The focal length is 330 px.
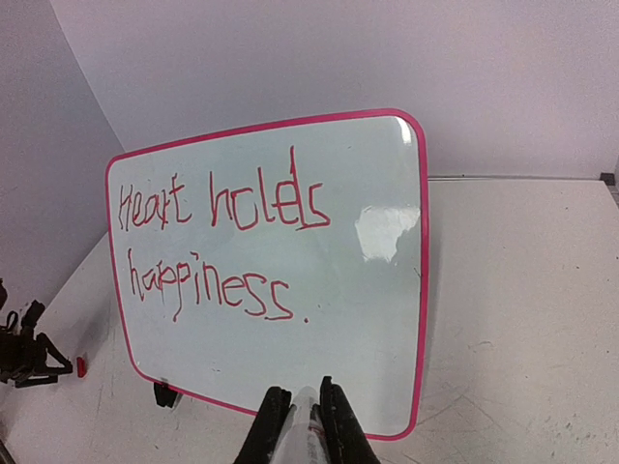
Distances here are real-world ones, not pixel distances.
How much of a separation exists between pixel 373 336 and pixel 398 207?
102 millimetres

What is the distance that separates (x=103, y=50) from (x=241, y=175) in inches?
26.76

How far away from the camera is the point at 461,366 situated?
11.99 inches

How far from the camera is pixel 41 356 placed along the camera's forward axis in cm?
35.6

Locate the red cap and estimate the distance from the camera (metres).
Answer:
(82,364), 0.445 metres

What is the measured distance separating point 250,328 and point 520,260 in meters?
0.346

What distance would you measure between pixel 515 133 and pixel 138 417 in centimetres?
71.8

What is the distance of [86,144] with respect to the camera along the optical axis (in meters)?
0.739

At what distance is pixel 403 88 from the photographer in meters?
0.498

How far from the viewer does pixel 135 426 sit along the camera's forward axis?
0.348 metres

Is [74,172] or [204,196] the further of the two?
[74,172]

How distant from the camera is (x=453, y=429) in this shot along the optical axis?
25.9 centimetres

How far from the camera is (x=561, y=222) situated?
15.28 inches

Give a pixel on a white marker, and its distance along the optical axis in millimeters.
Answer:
(308, 438), 67 millimeters

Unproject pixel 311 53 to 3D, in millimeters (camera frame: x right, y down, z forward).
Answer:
(17, -304, 510)

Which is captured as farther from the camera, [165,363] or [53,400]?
[53,400]

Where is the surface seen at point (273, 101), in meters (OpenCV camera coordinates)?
(-0.055, -0.249, 0.602)

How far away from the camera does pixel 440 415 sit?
27.5 cm

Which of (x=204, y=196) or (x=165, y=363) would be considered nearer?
(x=204, y=196)
